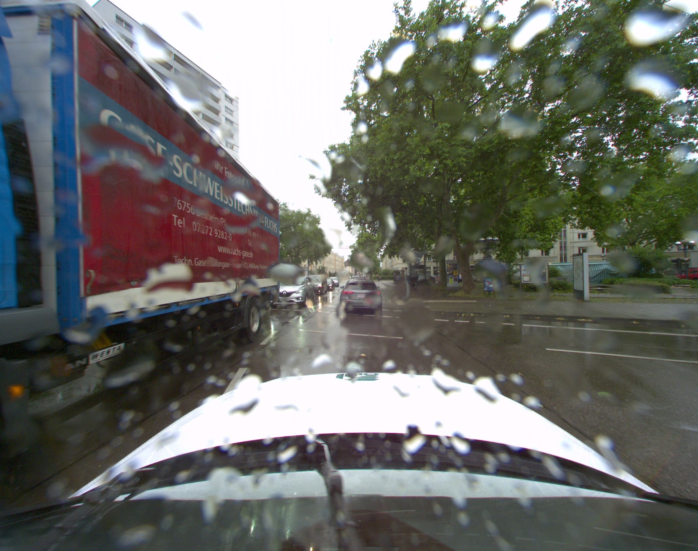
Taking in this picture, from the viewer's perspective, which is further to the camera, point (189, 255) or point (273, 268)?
point (273, 268)

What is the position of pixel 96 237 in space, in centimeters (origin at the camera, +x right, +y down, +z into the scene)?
(-222, -31, 225)

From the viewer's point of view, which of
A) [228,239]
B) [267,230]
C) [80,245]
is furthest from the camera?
[267,230]

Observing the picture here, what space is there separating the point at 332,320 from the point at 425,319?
347 centimetres

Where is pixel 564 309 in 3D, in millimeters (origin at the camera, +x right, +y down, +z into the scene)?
(8795, 1478, 10893)

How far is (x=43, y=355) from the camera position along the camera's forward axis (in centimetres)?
196

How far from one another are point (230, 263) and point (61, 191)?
8.76 ft

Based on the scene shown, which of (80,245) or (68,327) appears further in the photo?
(80,245)

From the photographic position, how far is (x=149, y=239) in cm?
283

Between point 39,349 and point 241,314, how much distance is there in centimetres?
362

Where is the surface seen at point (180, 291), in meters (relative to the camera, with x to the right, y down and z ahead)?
(-2.23, 0.23, 3.36)

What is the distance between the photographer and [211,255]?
4.18 m

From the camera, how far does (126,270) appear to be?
2.51m

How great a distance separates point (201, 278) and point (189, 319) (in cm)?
66

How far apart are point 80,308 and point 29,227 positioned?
724mm

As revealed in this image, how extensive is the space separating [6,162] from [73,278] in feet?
3.02

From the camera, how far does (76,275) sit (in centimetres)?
225

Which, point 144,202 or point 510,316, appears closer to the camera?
point 144,202

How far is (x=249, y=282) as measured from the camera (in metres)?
5.73

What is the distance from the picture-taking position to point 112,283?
94.6 inches

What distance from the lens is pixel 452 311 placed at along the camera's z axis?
11.4 m

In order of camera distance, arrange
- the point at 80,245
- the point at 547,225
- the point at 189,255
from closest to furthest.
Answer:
1. the point at 80,245
2. the point at 189,255
3. the point at 547,225

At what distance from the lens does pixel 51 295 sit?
1976 mm
